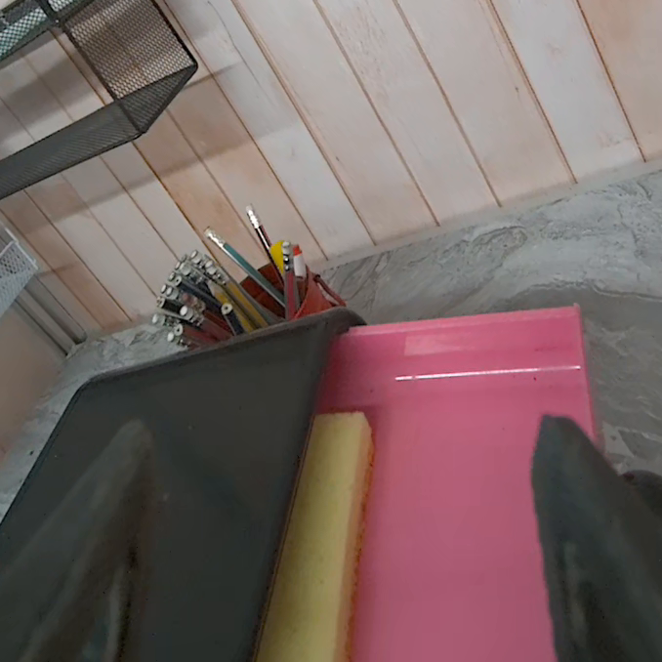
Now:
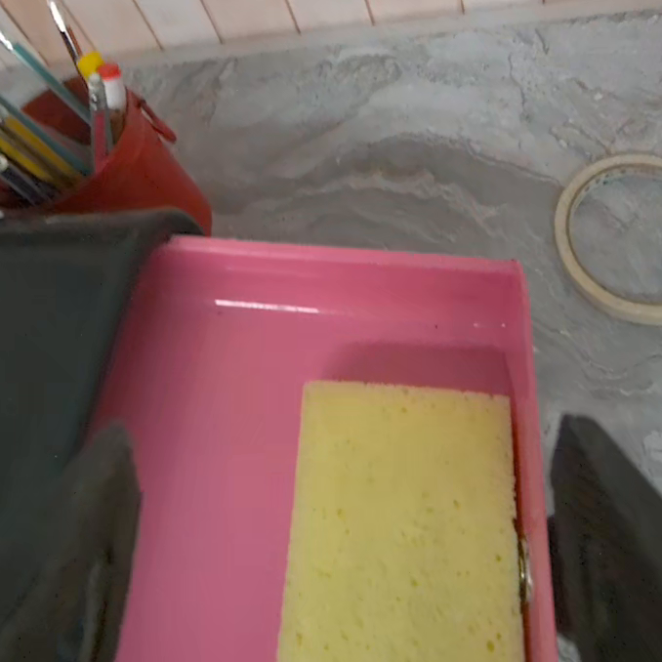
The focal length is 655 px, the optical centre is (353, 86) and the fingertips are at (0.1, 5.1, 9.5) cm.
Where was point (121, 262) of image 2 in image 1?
[316, 339]
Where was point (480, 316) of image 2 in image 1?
[557, 362]
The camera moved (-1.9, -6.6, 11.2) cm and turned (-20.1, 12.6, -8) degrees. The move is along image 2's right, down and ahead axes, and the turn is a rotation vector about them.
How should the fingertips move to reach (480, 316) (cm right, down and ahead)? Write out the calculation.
Same point in image 1: (557, 362)
Lens distortion: small
With the camera's turn undone = (557, 362) rotated by (20.1, -12.6, 8) degrees = (376, 125)
Shift in y = 125 - 316 = -191 px
Pixels from centre = 125 - 86 = 39 px
Depth = (focal length * move down - pixels from centre * move ahead) / shift = (655 * (-6.6) - 39 * 11.2) / (-191) = (-4323 - 436.8) / (-191) = -4759.8 / (-191) = 24.9 cm
Right of the camera: about 4.9 cm
Down from the camera: about 8.2 cm
Offset = (right, down, depth) - fingertips = (4.9, 8.2, 24.9) - (0.1, 5.1, 9.5) = (4.8, 3.1, 15.4) cm
Between the fingers? no
